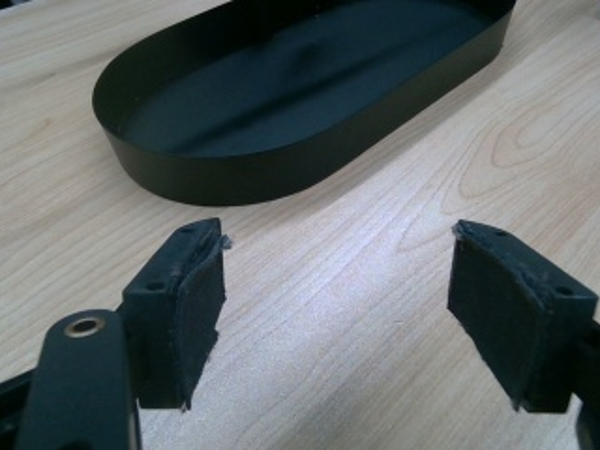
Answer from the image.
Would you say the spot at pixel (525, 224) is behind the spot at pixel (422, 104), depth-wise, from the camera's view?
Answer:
no
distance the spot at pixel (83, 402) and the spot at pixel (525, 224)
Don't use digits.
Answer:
one hundred eighty-one millimetres
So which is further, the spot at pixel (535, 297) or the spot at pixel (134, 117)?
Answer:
the spot at pixel (134, 117)
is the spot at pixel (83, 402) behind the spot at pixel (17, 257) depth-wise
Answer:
no
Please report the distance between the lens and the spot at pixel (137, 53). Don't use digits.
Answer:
two hundred forty-nine millimetres
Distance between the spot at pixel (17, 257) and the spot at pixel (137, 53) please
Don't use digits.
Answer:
one hundred forty millimetres
